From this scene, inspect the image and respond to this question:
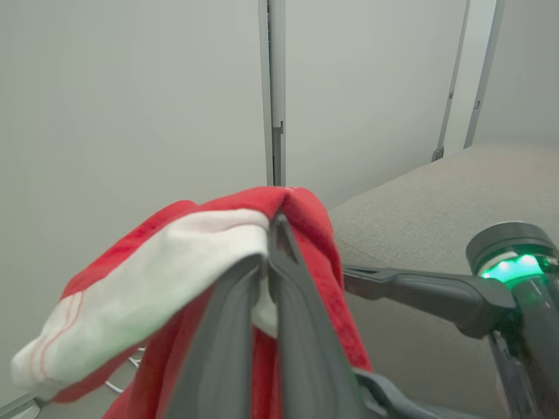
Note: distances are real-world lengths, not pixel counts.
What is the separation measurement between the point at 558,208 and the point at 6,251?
103.7cm

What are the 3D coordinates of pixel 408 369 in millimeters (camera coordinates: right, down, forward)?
(212, 262, 473)

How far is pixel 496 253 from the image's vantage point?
0.146m

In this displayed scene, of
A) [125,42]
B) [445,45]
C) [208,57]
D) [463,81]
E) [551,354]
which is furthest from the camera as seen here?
[463,81]

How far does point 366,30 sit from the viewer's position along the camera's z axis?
2.787 ft

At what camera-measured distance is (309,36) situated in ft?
2.383

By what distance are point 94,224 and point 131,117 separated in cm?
22.3

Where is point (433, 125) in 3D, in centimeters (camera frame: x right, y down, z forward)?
(74.5, -40.7, 137.2)

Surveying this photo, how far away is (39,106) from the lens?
1.404ft

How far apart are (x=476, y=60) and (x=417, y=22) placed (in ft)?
1.471

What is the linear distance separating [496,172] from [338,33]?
0.567m

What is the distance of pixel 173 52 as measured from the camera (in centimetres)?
53.0

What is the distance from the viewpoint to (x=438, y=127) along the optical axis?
1.395 m

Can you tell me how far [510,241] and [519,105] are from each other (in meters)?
1.420

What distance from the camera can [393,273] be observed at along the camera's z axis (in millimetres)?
133

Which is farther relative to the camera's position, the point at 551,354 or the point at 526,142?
the point at 526,142

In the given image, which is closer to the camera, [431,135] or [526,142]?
[526,142]

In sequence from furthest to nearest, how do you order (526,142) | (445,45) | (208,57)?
(445,45)
(526,142)
(208,57)

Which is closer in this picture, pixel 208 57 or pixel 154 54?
pixel 154 54

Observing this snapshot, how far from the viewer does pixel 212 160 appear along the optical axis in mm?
675

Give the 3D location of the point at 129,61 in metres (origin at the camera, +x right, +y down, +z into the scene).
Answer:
(-0.269, -0.265, 0.489)

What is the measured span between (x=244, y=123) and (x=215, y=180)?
159 mm

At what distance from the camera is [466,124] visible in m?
1.366
